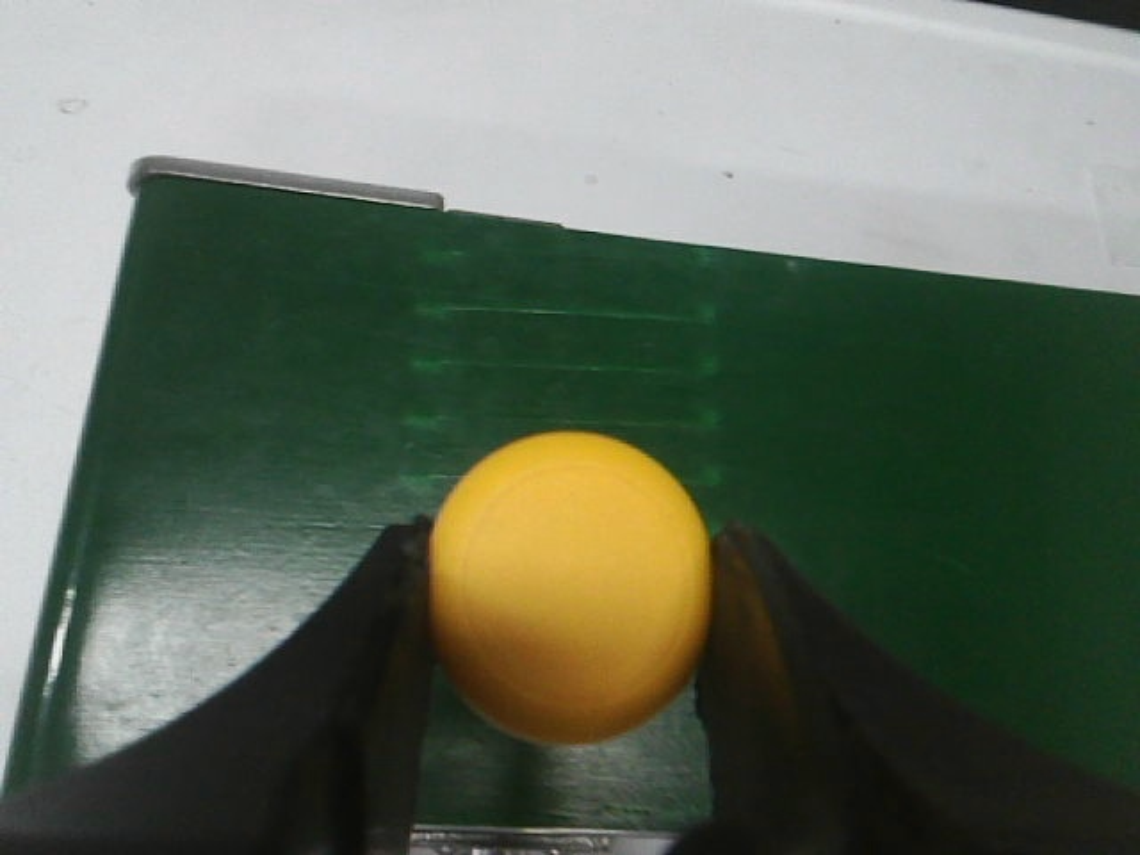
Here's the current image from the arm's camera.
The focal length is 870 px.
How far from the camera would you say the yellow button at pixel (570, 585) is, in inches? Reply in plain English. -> The yellow button at pixel (570, 585) lies at roughly 4.4 inches from the camera.
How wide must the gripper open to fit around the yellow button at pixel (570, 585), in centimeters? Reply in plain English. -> From the image, the width of the yellow button at pixel (570, 585) is estimated at 3.7 centimeters.
